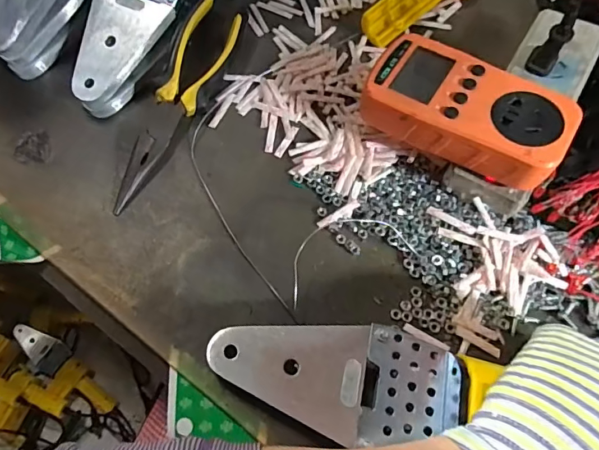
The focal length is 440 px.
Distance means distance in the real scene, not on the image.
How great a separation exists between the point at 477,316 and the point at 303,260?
0.386ft

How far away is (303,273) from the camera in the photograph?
301mm

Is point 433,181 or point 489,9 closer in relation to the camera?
point 433,181

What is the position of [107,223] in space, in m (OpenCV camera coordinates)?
(-0.137, -0.001, 0.300)

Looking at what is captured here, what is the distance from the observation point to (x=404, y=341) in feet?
0.87

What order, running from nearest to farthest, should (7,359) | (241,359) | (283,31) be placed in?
1. (241,359)
2. (283,31)
3. (7,359)

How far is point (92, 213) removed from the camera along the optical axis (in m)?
0.30

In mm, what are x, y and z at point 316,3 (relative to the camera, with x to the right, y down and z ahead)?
(15, -200, 390)

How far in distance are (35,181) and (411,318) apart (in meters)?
0.28

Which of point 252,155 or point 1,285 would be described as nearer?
point 252,155

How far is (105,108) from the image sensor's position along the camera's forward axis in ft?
1.09

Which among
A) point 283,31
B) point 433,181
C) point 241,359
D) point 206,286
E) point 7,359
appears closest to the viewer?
point 241,359

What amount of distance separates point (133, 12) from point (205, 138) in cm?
11.0

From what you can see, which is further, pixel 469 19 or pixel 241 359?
pixel 469 19

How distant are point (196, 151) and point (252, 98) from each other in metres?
0.06

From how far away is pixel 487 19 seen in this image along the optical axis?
399mm

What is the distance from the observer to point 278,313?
28.7 centimetres

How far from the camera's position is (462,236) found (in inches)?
12.02

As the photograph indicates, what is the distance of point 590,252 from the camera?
1.030 feet

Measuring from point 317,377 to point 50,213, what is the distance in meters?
0.21

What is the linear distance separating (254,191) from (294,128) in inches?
2.43

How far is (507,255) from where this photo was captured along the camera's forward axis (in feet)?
1.00

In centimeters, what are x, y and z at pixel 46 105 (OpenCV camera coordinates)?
(-20.6, -9.8, 33.6)
